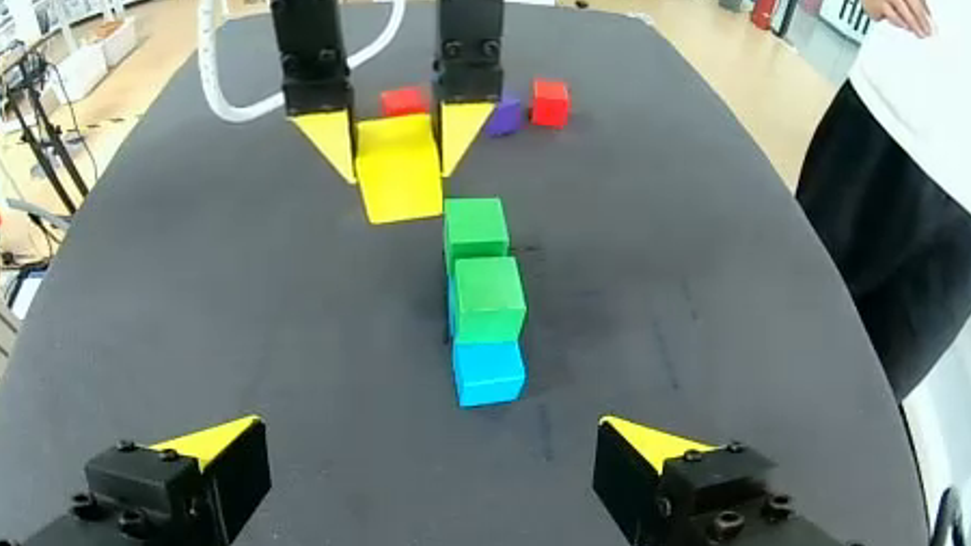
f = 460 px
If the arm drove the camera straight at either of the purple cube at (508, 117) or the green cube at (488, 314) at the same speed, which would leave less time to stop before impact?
The green cube
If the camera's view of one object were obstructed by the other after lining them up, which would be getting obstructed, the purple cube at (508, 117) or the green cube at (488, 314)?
The purple cube
